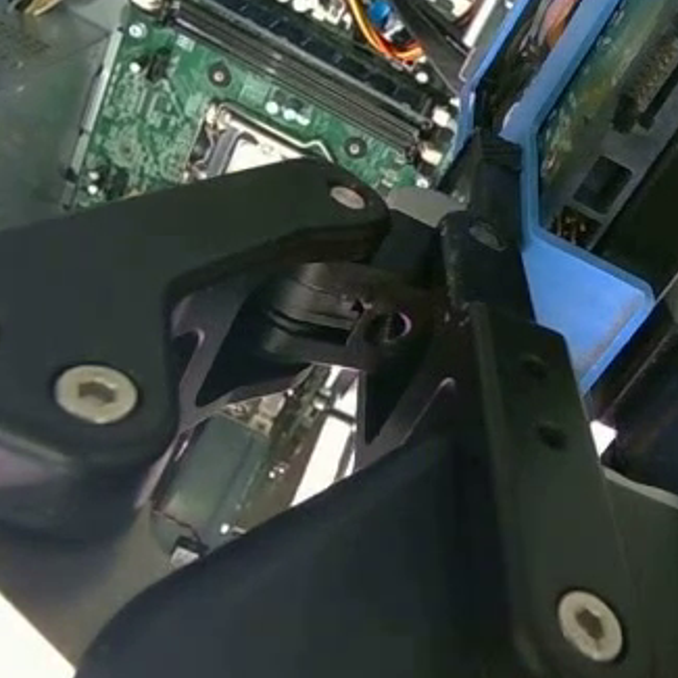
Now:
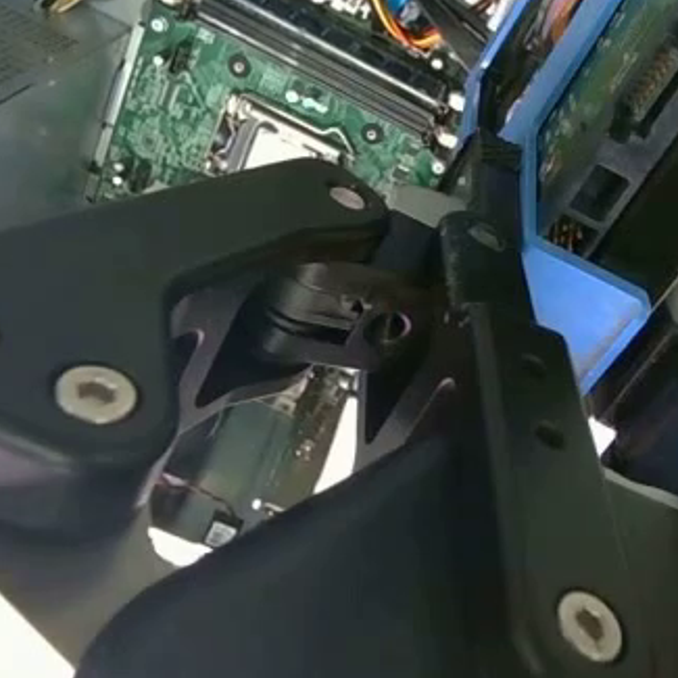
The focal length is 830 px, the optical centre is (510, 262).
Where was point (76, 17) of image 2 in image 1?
[52, 21]
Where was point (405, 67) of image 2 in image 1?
[389, 80]
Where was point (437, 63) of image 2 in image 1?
[421, 76]
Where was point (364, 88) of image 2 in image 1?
[346, 100]
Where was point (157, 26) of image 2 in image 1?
[135, 31]
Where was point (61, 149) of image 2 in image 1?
[37, 155]
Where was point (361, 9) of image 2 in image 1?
[344, 19]
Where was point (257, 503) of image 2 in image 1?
[225, 528]
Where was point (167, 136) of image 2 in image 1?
[145, 145]
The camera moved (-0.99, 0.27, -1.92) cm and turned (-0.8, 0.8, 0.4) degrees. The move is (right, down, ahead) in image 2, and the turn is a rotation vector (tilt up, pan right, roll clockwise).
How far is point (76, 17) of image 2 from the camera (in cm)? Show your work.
Same point in image 1: (52, 21)
Lens distortion: small
Without the rotation = (52, 21) rotated by (0.8, -0.8, -0.4) degrees = (33, 10)
Shift in x = 33 − 76 = -43 px
Pixels from centre = 33 − 510 = -477 px
Depth = (focal length × move right − pixels from centre × move ahead) ÷ shift = (830 × (-0.99) − (-477) × (-1.92)) ÷ (-43) = (-821.7 − 915.84) ÷ (-43) = -1737.54 ÷ (-43) = 40.4 cm
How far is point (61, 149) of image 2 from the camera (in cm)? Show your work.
Same point in image 1: (37, 155)
Lens distortion: small
Without the rotation = (37, 155) rotated by (0.8, -0.8, -0.4) degrees = (20, 146)
Shift in x = 20 − 61 = -41 px
Pixels from centre = 20 − 510 = -490 px
Depth = (focal length × move right − pixels from centre × move ahead) ÷ shift = (830 × (-0.99) − (-490) × (-1.92)) ÷ (-41) = (-821.7 − 940.8) ÷ (-41) = -1762.5 ÷ (-41) = 43.0 cm
